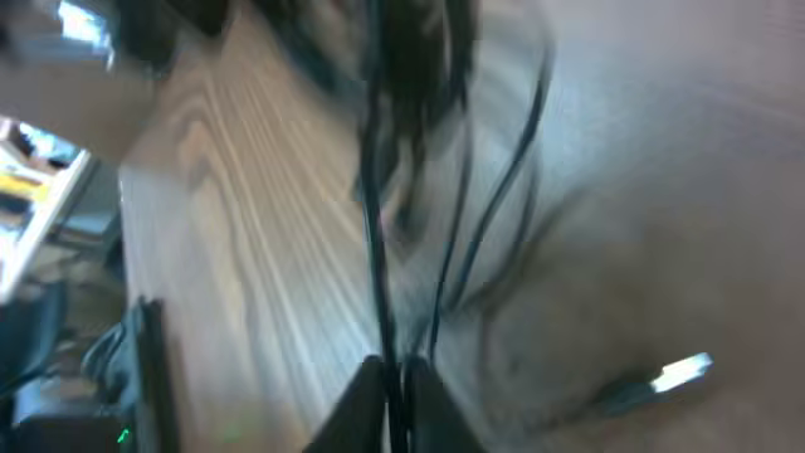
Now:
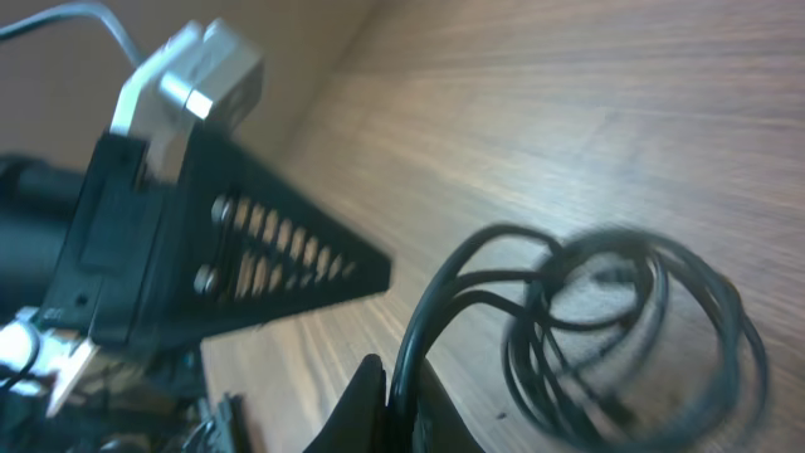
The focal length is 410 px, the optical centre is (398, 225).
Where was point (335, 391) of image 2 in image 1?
[268, 305]
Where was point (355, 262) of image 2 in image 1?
moved
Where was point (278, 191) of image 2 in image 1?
moved
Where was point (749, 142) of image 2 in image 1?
out of view
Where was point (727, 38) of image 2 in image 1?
out of view
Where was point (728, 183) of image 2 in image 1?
out of view
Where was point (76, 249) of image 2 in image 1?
moved
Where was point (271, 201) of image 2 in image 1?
moved
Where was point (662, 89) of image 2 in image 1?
out of view
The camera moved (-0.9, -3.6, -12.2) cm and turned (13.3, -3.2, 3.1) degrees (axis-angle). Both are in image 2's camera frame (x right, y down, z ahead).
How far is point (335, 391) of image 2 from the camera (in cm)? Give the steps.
In image 1: (268, 305)
Lens distortion: small
Without the rotation = (268, 305) rotated by (-13.3, 3.2, -3.1) degrees = (291, 415)
Shift in x = 291 - 335 = -44 px
Pixels from centre = 291 - 398 = -107 px
Depth = (focal length * move right - pixels from centre * move ahead) / shift = (410 * (-0.9) - (-107) * (-12.2)) / (-44) = (-369 - 1305.4) / (-44) = -1674.4 / (-44) = 38.1 cm
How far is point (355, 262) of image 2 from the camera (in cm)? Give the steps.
In image 1: it moved, so can't triangulate
Estimated depth ≈ 14.2 cm
